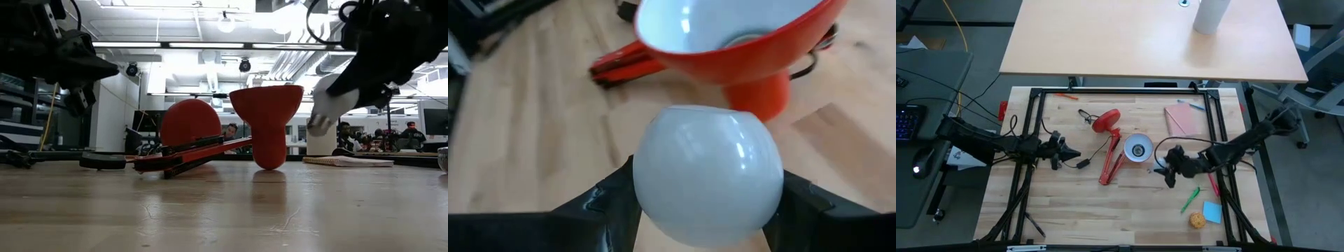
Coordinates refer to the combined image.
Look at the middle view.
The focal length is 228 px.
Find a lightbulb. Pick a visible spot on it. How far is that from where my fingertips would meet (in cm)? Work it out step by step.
Where the fingertips would meet: at (697, 165), depth ~ 10.9 cm
Lightbulb: at (707, 175), depth ~ 6.9 cm
Ahead = object depth - fingertip depth = 6.9 - 10.9 = -4.0 cm
Right of the fingertips ~ -0.1 cm
Down from the fingertips ~ -0.4 cm
Total distance = sqrt(ahead**2 + right**2 + down**2) = sqrt((-4.0)**2 + (-0.1)**2 + (-0.4)**2) = 4.0 cm
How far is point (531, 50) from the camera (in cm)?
41.9
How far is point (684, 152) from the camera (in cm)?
7.2
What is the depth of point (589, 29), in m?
0.398
